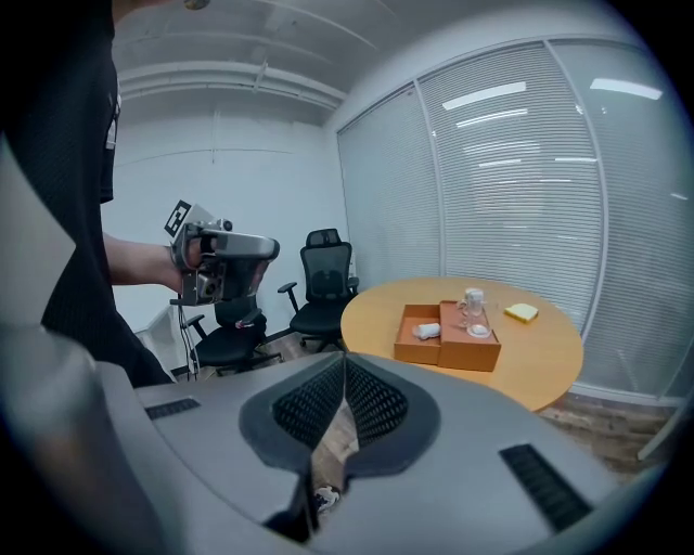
Which one is more distant from the lens: point (415, 357) or point (401, 321)?
Answer: point (401, 321)
I want to know how far point (490, 328) is from the camera.
Answer: 32.9 centimeters
Can you estimate how far point (486, 272) is from point (492, 214)?
Answer: 39.2 centimeters
Judging from the image, how far is point (401, 321) from point (416, 185)?
Answer: 116.6 centimeters
Tell me how far into the scene point (416, 185) sits, measured from the camera.
Answer: 118.1 centimeters
